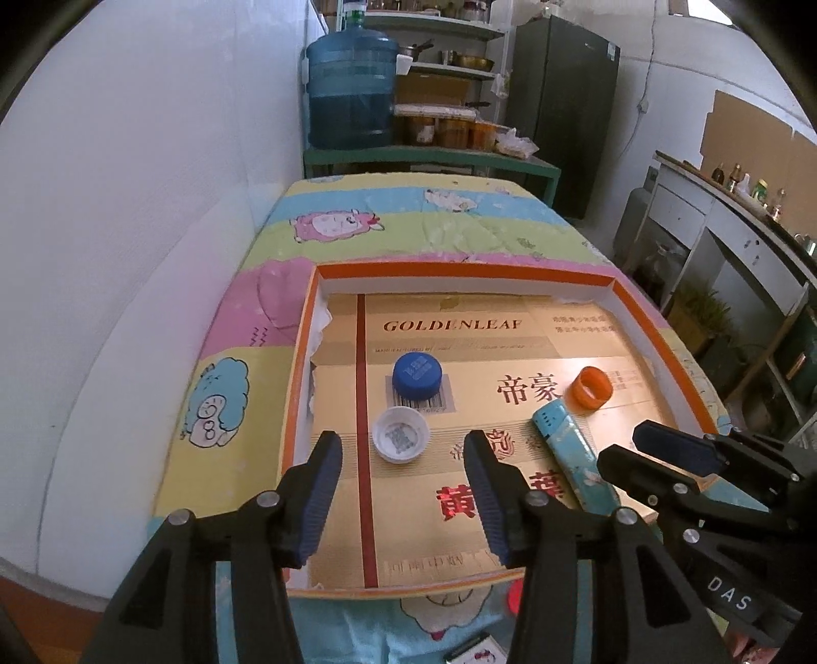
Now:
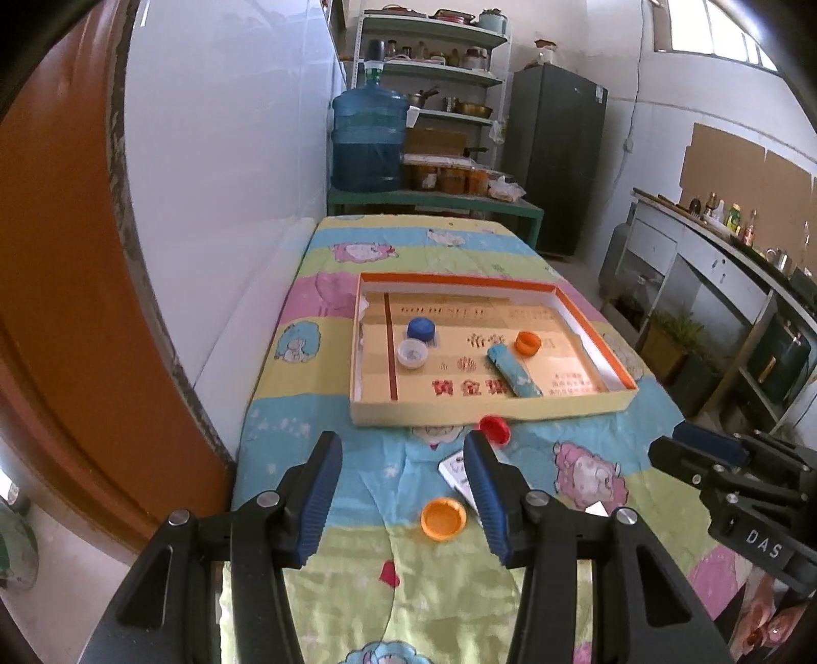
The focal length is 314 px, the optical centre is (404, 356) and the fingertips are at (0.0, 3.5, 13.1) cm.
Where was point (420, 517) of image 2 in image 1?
out of view
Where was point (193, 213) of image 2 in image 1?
out of view
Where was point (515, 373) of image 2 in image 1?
[580, 461]
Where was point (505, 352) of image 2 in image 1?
[561, 414]
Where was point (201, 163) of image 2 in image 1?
out of view
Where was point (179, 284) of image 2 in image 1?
out of view
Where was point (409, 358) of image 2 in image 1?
[397, 445]
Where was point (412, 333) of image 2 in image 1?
[401, 387]
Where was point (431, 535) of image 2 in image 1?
out of view
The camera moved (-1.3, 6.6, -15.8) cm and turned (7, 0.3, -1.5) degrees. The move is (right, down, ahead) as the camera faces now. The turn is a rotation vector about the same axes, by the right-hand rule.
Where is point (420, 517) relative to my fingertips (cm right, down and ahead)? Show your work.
Match in image 1: out of view, so can't triangulate
Estimated depth ≈ 19.9 cm
Right of the camera ≈ 1.2 cm
Down from the camera ≈ 11.2 cm
Offset = (right, down, depth) - fingertips = (1.2, 11.2, 19.9) - (0.0, 3.5, 13.1) = (1.2, 7.7, 6.8) cm
Is that point where the fingertips would close? no
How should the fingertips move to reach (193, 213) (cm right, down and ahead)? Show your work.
Match in image 1: out of view, so can't triangulate
Estimated depth ≈ 15.6 cm
Right of the camera ≈ -13.9 cm
Down from the camera ≈ -9.4 cm
Offset = (right, down, depth) - fingertips = (-13.9, -9.4, 15.6) - (0.0, 3.5, 13.1) = (-13.9, -12.9, 2.5) cm
Is that point where the fingertips would close? no
